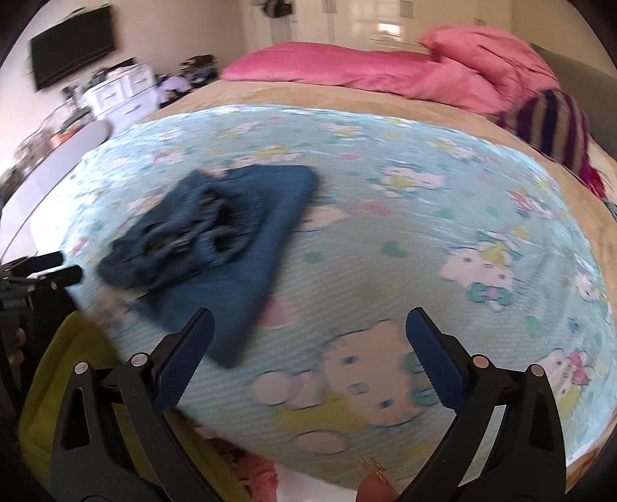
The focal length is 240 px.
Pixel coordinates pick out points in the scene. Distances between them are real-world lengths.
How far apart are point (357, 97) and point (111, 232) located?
71.4cm

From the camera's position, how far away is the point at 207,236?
186 millimetres

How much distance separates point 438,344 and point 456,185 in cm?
30.0

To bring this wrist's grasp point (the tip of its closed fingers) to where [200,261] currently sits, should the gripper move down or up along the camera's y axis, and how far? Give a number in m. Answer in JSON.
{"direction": "up", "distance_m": 0.024}

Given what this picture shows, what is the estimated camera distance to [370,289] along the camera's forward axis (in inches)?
7.52

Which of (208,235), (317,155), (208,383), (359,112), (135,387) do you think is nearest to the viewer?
(135,387)

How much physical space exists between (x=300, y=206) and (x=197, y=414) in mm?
217

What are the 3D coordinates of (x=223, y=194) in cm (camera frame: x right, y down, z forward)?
(-7.8, -4.8, 20.5)

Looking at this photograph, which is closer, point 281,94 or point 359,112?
point 359,112

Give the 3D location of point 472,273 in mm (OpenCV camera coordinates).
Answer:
(161, 26, 192)

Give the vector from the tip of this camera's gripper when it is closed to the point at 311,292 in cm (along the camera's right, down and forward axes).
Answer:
(0.1, 0.1, 6.2)

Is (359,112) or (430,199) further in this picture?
(359,112)

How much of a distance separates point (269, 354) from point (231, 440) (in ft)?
0.257

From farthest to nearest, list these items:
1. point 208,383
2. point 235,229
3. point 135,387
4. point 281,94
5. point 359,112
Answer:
point 281,94
point 359,112
point 235,229
point 208,383
point 135,387

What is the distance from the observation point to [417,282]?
0.192 m

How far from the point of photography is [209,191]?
0.199m

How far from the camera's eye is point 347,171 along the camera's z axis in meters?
0.321

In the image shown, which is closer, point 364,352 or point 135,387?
point 135,387

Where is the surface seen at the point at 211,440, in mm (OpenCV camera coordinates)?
(-73, 146, 123)

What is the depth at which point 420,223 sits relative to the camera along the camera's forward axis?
0.242m

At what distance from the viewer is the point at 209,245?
18.4 cm

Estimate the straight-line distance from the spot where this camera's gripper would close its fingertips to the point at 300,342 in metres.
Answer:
0.048

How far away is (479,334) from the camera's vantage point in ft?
0.491

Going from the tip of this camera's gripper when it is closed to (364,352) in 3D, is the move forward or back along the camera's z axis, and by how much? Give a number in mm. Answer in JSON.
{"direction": "forward", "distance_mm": 25}

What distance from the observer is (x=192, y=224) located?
7.48 inches

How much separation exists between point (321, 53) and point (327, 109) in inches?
26.80

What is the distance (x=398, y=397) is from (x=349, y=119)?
1.669 ft
